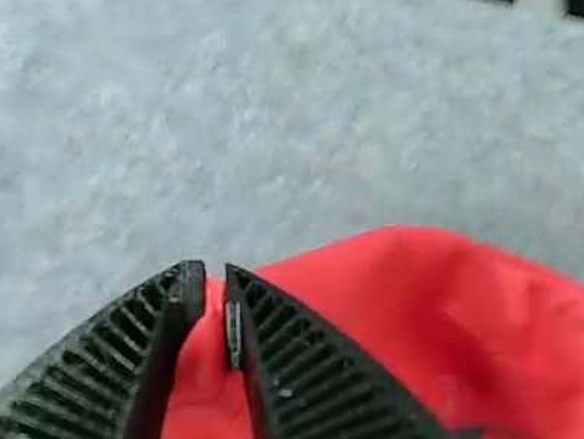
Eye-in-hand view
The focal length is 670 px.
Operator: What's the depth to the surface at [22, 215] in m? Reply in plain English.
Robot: It's 0.338 metres away.
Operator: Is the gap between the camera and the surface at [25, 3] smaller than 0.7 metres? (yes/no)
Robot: Yes.
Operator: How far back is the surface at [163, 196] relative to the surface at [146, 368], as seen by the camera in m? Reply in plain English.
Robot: Depth difference is 0.252 metres.
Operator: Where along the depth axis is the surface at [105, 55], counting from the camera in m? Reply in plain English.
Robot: 0.367 metres.
